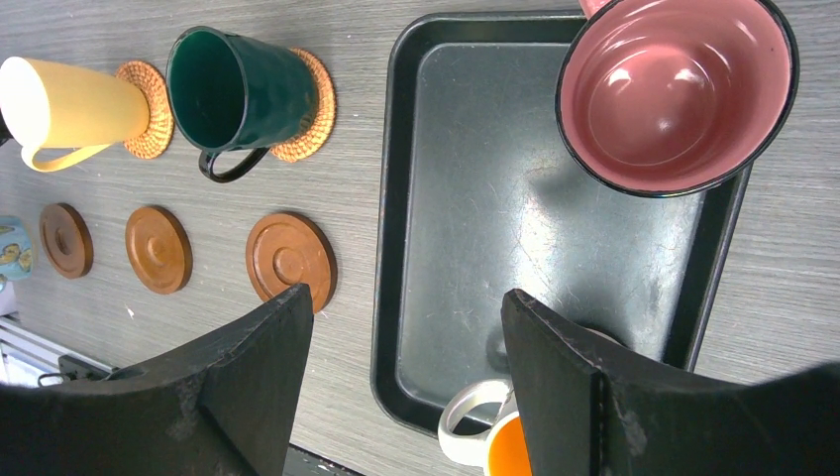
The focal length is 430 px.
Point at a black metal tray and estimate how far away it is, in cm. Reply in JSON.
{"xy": [499, 220], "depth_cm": 33.6}
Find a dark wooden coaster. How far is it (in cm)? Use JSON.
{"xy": [65, 235], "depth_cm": 60.0}
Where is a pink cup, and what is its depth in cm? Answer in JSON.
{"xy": [678, 83], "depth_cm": 26.3}
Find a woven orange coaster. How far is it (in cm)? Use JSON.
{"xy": [301, 146], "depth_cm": 39.4}
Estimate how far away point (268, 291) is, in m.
0.452
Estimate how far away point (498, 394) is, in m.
0.335
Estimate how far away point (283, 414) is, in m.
0.118
